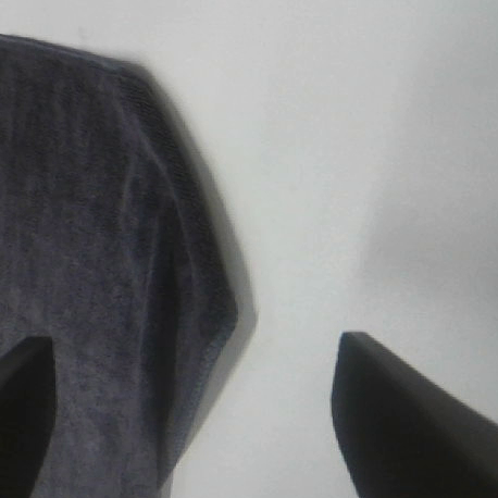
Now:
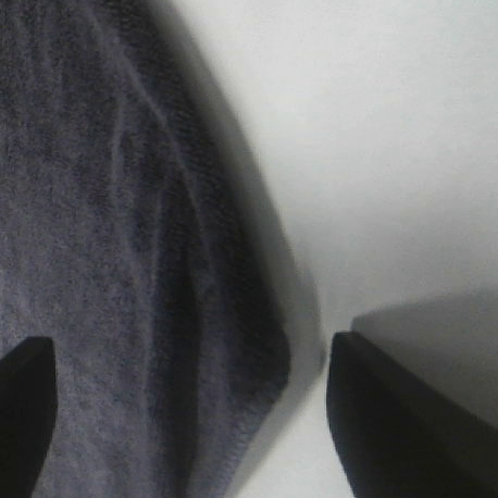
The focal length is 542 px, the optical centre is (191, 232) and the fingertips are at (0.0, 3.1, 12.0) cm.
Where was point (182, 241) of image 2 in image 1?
[170, 247]
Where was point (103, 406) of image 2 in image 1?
[101, 384]
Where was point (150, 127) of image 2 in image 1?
[153, 175]
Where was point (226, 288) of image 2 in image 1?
[199, 269]
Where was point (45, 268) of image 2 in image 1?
[59, 282]
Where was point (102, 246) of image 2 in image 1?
[109, 259]
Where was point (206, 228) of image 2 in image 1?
[188, 234]
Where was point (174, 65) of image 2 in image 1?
[173, 137]
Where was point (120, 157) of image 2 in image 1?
[129, 195]
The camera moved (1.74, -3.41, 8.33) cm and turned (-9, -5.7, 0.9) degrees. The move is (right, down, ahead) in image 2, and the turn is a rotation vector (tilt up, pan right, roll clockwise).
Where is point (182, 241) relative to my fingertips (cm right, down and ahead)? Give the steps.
Same point in image 1: (170, 247)
Lens distortion: small
Without the rotation = (170, 247) rotated by (9, 5.7, -0.9) degrees = (224, 161)
Parallax in y = 161 - 241 = -80 px
Pixels from centre = 161 - 232 = -71 px
Depth = (focal length · move down - pixels from centre · move ahead) / parallax = (542 · (-3.41) - (-71) · 8.33) / (-80) = (-1848.22 - (-591.43)) / (-80) = -1256.79 / (-80) = 15.7 cm
Right of the camera = (x - centre x) · depth / focal length = (182 - 191) · 15.7 / 542 = -0.3 cm
Down from the camera = (y - centre y) · depth / focal length = (241 - 232) · 15.7 / 542 = 0.3 cm
From the fingertips = (right, down, depth) - fingertips = (-0.3, 0.3, 15.7) - (0.0, 3.1, 12.0) = (-0.3, -2.8, 3.7) cm
Is that point where the fingertips would close? no
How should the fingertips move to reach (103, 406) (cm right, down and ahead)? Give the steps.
Same point in image 1: (101, 384)
Lens distortion: small
Without the rotation = (101, 384) rotated by (9, 5.7, -0.9) degrees = (159, 295)
Parallax in y = 295 - 406 = -111 px
Pixels from centre = 295 - 232 = 63 px
Depth = (focal length · move down - pixels from centre · move ahead) / parallax = (542 · (-3.41) - 63 · 8.33) / (-111) = (-1848.22 - 524.79) / (-111) = -2373.01 / (-111) = 21.4 cm
Right of the camera = (x - centre x) · depth / focal length = (103 - 191) · 21.4 / 542 = -3.5 cm
Down from the camera = (y - centre y) · depth / focal length = (406 - 232) · 21.4 / 542 = 6.9 cm
From the fingertips = (right, down, depth) - fingertips = (-3.5, 6.9, 21.4) - (0.0, 3.1, 12.0) = (-3.5, 3.8, 9.4) cm
Is that point where the fingertips would close? no
